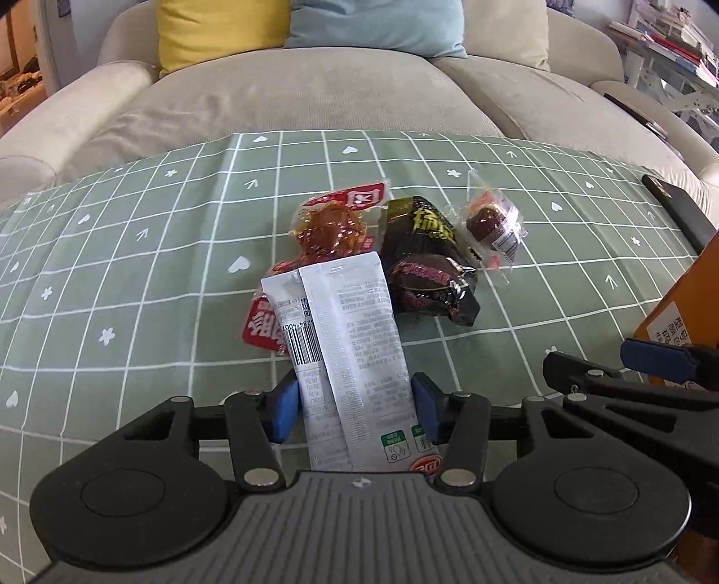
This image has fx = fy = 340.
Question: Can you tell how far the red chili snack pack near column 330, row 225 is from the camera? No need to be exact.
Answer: 8 in from the camera.

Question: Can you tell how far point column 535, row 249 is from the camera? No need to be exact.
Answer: 9 in from the camera.

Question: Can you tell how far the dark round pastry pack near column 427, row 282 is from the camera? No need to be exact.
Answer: 7 in from the camera.

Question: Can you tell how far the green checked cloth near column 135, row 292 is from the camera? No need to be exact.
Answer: 8 in from the camera.

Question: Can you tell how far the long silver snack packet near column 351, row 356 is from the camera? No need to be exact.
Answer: 6 in from the camera.

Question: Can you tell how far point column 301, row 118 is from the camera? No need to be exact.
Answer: 15 in from the camera.

